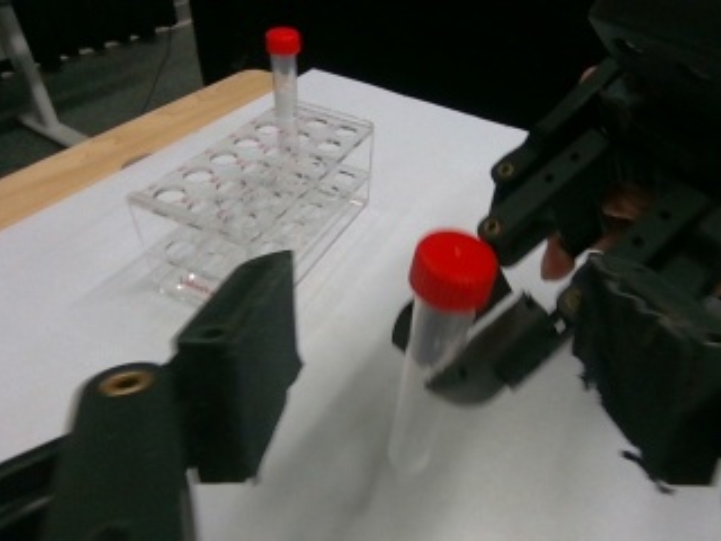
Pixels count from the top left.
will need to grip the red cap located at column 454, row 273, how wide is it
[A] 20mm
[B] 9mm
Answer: A
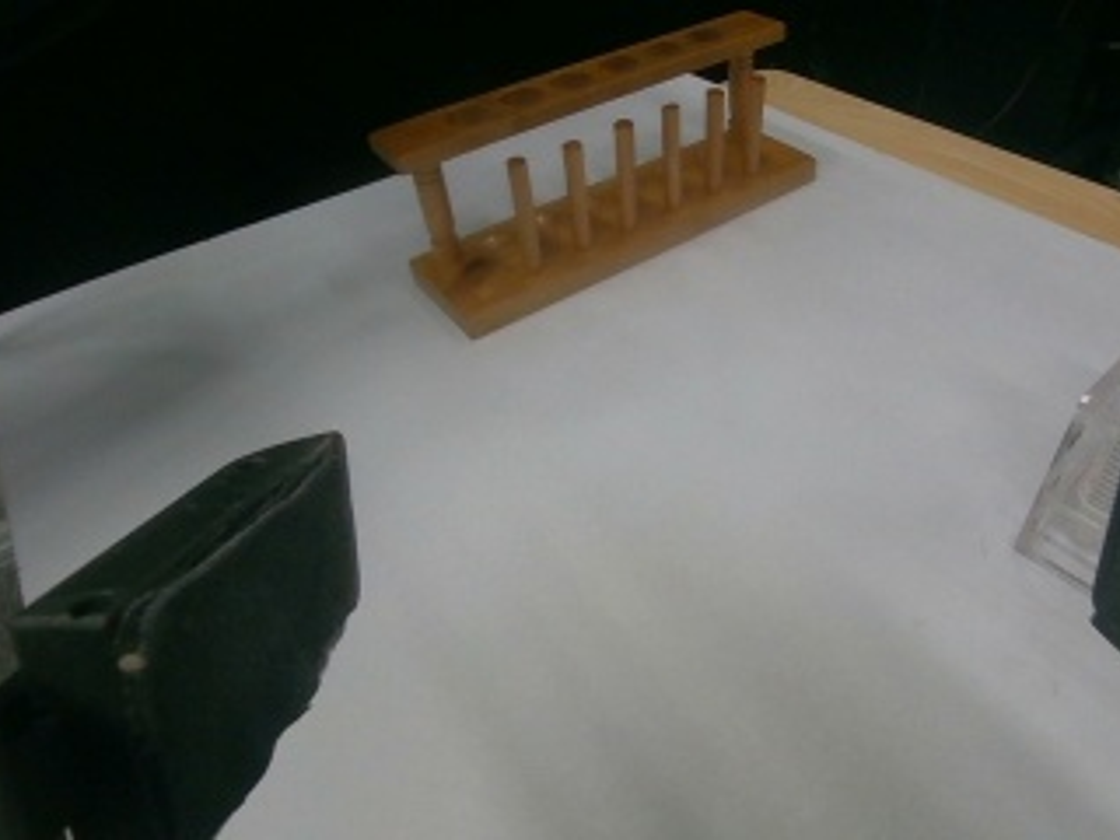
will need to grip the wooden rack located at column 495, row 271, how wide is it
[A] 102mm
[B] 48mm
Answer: A
